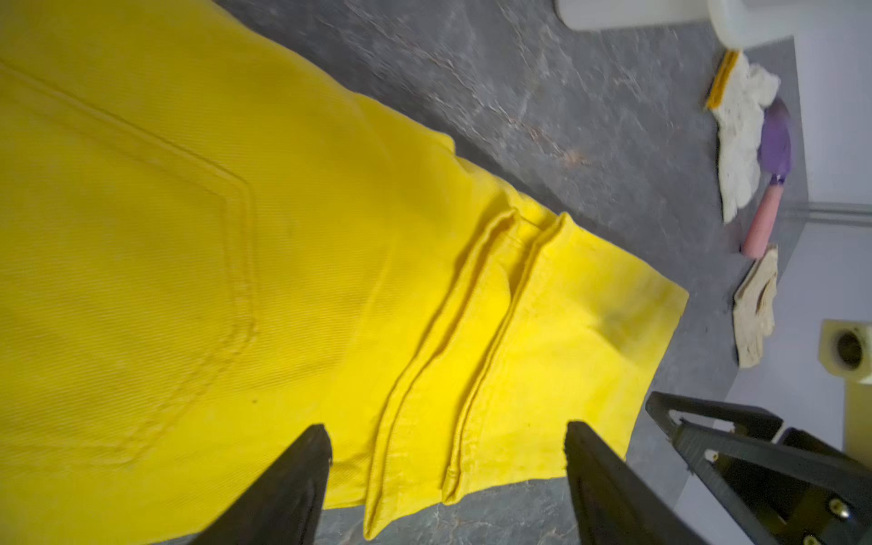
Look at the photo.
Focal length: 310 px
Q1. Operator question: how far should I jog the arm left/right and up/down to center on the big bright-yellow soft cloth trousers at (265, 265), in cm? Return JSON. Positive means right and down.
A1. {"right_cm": -8, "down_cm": -3}

